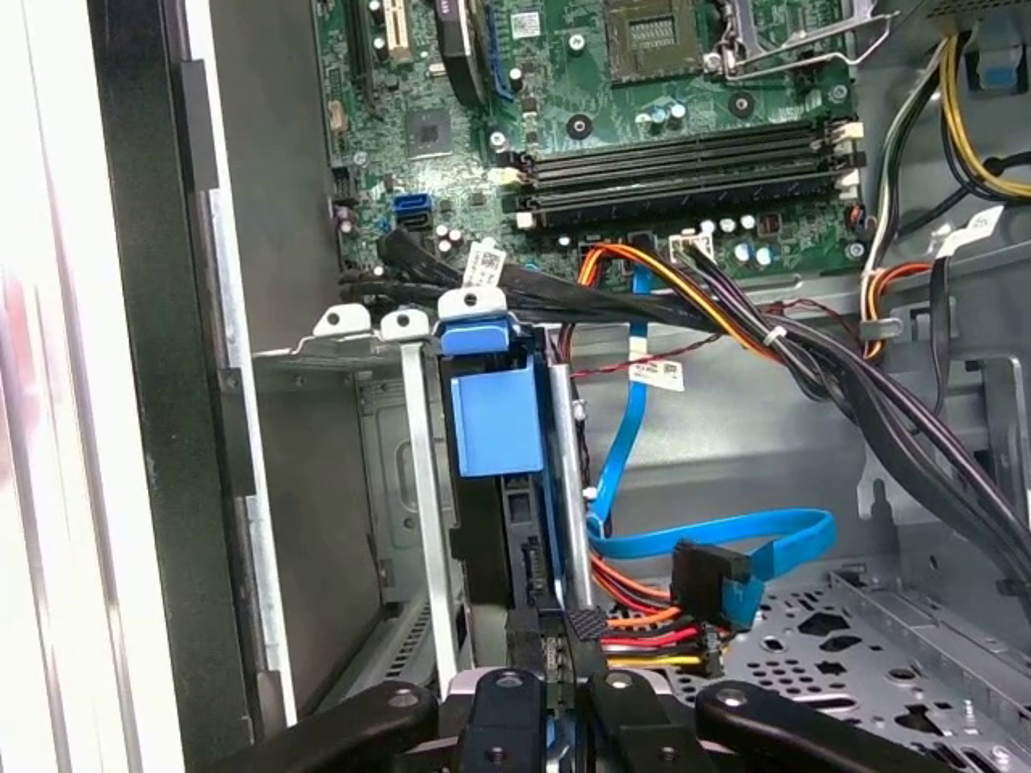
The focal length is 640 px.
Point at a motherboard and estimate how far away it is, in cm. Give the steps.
Location: (538, 128)
Endpoints: (327, 139), (856, 139)
Span in pixels = 856 - 327 = 529 px
Physical span: about 23.9 cm
Distance = focal length * physical span / span in pixels = 640 * 23.9 / 529 = 28.9 cm
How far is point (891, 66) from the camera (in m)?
0.295
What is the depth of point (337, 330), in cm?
16.4
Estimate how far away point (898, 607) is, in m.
0.271
